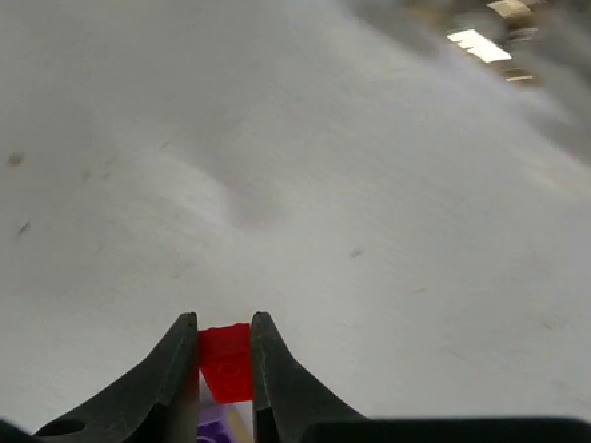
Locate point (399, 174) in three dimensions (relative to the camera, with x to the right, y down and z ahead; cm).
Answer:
(3.7, -1.7, 19.5)

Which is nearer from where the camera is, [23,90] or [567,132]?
[23,90]

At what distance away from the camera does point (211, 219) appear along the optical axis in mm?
195

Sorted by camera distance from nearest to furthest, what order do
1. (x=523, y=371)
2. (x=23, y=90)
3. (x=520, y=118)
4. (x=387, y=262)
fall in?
(x=23, y=90)
(x=520, y=118)
(x=387, y=262)
(x=523, y=371)

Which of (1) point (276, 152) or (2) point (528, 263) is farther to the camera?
(2) point (528, 263)

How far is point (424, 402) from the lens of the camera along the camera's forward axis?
246mm

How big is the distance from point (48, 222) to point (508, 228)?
0.17 m

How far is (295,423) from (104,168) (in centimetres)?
13.8

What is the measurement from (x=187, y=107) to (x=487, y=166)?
10.8 cm

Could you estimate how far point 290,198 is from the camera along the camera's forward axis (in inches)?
7.66

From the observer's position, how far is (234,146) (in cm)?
18.4

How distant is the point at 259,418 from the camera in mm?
77

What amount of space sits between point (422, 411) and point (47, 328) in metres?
0.17

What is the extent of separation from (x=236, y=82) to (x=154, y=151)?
3.7 cm

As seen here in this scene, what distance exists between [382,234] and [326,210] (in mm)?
24

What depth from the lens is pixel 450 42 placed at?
176 millimetres

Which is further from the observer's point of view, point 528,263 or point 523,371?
point 523,371

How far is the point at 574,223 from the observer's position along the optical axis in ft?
0.69

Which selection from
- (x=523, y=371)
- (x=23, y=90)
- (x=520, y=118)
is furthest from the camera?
(x=523, y=371)

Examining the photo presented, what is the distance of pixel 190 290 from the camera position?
20.7cm

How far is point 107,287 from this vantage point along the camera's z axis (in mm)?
203

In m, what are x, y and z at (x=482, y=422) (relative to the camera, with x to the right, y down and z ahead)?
(0.012, 0.013, 0.034)

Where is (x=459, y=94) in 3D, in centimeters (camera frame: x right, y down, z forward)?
(5.4, -4.2, 18.4)
